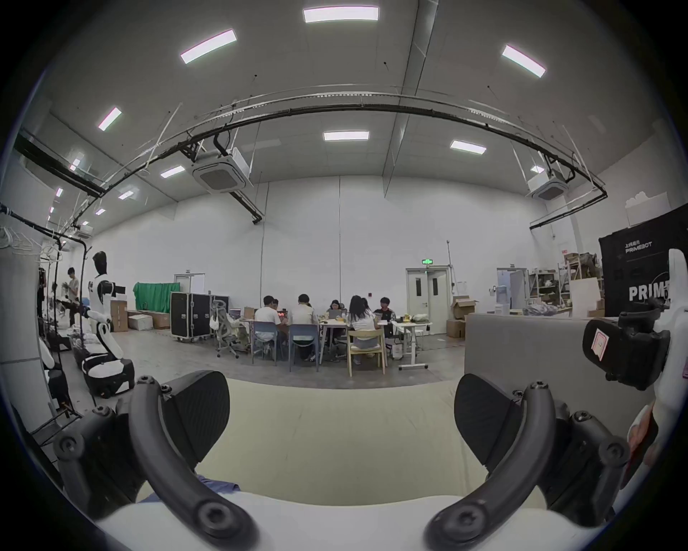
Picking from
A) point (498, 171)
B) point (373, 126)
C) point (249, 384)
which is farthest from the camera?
point (498, 171)

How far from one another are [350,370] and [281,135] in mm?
5845

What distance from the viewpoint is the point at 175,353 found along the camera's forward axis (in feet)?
9.867

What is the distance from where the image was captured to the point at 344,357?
3.946 meters

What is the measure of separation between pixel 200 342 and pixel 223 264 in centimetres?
291.0

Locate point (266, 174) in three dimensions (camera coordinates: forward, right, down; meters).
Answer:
(6.294, -2.728, -3.602)

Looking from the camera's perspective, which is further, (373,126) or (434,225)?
(434,225)

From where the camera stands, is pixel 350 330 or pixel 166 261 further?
pixel 166 261

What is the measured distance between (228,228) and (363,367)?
646.8cm

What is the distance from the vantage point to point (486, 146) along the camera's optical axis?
440.3cm

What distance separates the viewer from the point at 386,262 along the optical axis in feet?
20.433

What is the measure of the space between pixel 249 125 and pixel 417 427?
627.0cm

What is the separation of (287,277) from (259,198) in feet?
10.400

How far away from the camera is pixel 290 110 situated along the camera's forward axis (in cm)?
217.6

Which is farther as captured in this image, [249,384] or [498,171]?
[498,171]

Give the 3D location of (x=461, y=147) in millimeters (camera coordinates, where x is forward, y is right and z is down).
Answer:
(4605, 3507, -3849)

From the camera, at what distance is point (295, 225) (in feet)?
21.176

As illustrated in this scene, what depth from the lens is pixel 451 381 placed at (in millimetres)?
1269

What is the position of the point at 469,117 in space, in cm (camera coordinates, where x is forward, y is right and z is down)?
(341.2, 313.8, -398.3)

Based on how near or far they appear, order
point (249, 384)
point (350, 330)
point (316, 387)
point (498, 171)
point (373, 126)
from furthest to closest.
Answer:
point (498, 171) > point (373, 126) > point (350, 330) > point (316, 387) > point (249, 384)

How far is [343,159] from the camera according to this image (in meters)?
5.823

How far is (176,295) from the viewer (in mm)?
4108

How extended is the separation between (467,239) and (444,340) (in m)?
3.738
